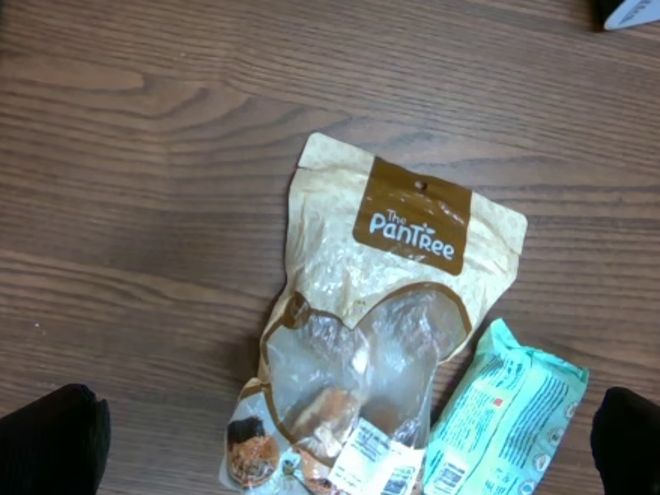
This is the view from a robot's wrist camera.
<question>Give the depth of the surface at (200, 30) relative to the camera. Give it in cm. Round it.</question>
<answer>31 cm.</answer>
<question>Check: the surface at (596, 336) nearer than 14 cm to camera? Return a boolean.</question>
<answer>False</answer>
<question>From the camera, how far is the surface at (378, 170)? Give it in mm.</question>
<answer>304 mm.</answer>
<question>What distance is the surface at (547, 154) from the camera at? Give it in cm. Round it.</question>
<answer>33 cm.</answer>
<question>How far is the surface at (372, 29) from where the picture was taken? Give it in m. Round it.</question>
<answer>0.31 m.</answer>
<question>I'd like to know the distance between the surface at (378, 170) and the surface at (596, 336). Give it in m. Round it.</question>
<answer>0.19 m.</answer>
